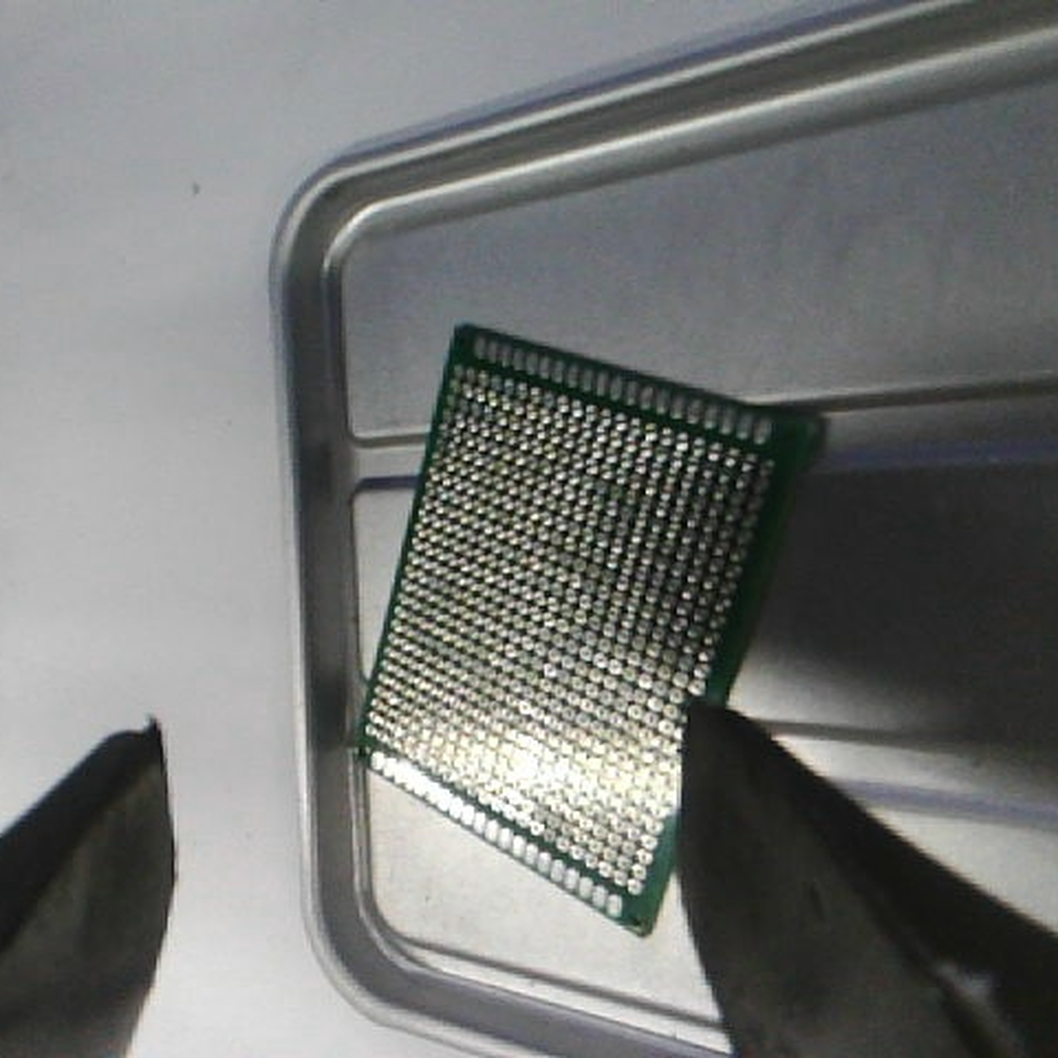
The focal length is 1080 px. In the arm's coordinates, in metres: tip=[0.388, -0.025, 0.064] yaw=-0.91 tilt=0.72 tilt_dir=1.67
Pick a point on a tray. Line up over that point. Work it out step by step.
Tray: pixel (845, 219)
Going straight down, the gripper lands at: (654, 714)
Gap right in the picture ≈ 0.029 m
Gap up in the picture ≈ 0.069 m
Picture right, in the arm's axes = (cos(yaw), sin(yaw)) = (cos(-0.91), sin(-0.91)) = (0.614, -0.790)
Picture up, in the arm's axes = (-sin(yaw), cos(yaw)) = (0.790, 0.614)
Move = gap right × picture right + gap up × picture up = 0.029 × (0.614, -0.790) + 0.069 × (0.790, 0.614) = (0.072, 0.019) m
Target = tip + move = (0.388, -0.025) + (0.072, 0.019) = (0.460, -0.006) m
Distance to move = √(0.072² + 0.019²) = 0.074 m
Lined up before moving (within 0.02 m)? 0.074 ≥ 0.02, so no
